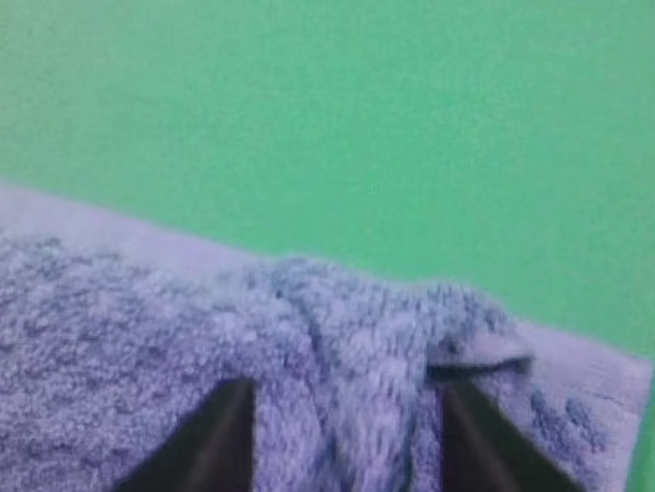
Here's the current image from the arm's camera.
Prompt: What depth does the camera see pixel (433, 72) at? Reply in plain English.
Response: The depth at pixel (433, 72) is 26.7 cm.

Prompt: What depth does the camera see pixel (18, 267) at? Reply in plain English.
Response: The depth at pixel (18, 267) is 22.5 cm.

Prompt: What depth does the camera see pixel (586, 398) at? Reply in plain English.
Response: The depth at pixel (586, 398) is 24.4 cm.

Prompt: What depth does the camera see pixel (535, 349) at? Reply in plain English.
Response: The depth at pixel (535, 349) is 24.6 cm.

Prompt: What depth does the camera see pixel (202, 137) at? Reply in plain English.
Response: The depth at pixel (202, 137) is 25.6 cm.

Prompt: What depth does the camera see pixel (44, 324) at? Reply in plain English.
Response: The depth at pixel (44, 324) is 22.2 cm.

